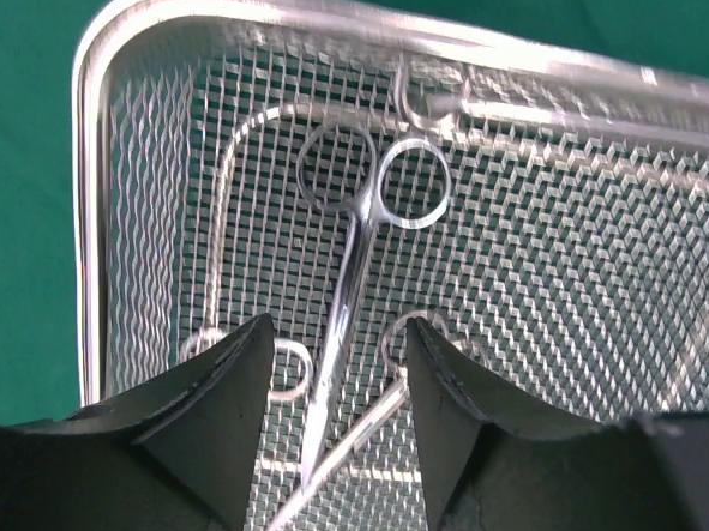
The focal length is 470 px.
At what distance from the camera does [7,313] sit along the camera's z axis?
18.1 cm

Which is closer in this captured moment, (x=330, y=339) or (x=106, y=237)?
(x=106, y=237)

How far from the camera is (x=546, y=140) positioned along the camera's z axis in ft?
0.560

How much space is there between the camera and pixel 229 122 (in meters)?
0.161

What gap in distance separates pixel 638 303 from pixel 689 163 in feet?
0.196

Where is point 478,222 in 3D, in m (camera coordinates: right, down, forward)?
(0.047, -0.016, 0.181)

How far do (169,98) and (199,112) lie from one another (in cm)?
2.2

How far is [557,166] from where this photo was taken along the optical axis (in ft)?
0.572

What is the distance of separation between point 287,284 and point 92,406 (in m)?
0.109

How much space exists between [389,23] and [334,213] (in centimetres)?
8.7

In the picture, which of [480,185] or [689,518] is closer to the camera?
[689,518]

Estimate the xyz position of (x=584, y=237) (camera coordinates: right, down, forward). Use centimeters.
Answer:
(9.1, -1.1, 18.6)

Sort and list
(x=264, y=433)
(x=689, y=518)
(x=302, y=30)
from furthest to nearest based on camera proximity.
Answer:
1. (x=264, y=433)
2. (x=302, y=30)
3. (x=689, y=518)

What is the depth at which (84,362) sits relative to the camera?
0.388ft

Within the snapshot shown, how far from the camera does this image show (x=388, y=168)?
0.171 metres

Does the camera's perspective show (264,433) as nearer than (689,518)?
No

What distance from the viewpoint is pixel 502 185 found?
17.6 cm

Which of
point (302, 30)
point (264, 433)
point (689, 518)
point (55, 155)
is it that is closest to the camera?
point (689, 518)

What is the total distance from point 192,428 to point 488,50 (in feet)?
0.302

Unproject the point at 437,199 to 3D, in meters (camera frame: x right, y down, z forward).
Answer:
(0.031, -0.024, 0.176)

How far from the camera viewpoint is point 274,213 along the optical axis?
17.4cm

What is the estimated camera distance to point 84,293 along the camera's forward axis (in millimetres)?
111

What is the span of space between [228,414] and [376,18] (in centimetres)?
8.6
